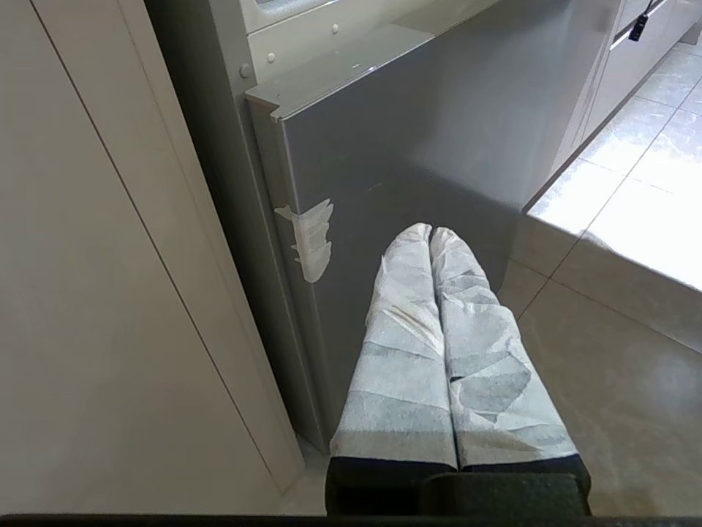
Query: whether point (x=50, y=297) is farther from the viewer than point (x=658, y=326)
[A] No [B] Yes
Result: [A] No
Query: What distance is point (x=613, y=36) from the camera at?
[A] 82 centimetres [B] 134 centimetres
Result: [B] 134 centimetres
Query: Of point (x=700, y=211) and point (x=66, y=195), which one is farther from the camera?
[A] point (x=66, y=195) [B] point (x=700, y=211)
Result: [B] point (x=700, y=211)
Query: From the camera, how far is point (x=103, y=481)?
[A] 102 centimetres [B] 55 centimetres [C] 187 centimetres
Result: [B] 55 centimetres
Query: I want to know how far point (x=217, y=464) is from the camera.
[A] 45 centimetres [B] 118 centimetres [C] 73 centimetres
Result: [C] 73 centimetres
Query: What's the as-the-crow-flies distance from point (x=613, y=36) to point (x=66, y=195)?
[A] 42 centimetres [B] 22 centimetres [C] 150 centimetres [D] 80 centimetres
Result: [C] 150 centimetres
